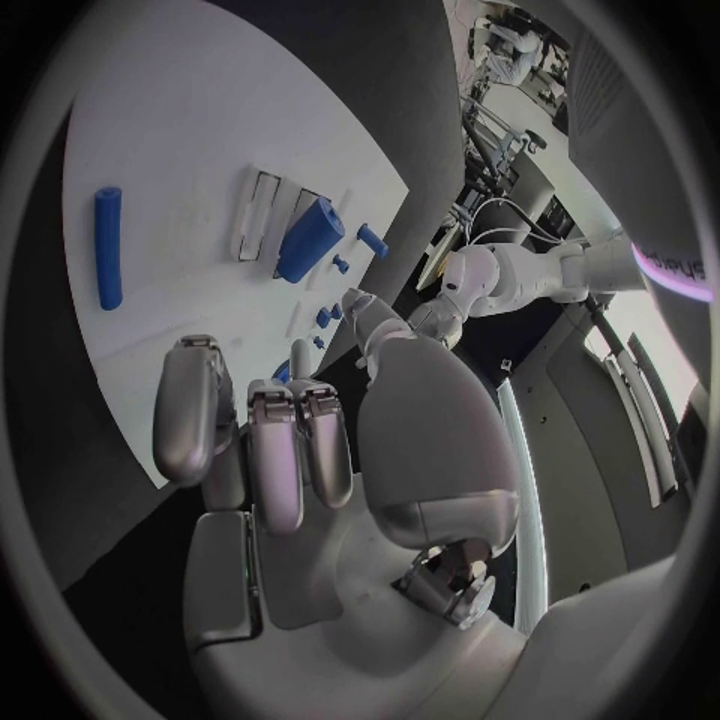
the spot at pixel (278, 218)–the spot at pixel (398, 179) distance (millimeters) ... 205
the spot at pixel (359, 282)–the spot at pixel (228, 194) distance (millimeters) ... 294
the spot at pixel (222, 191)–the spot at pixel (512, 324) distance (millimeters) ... 2984
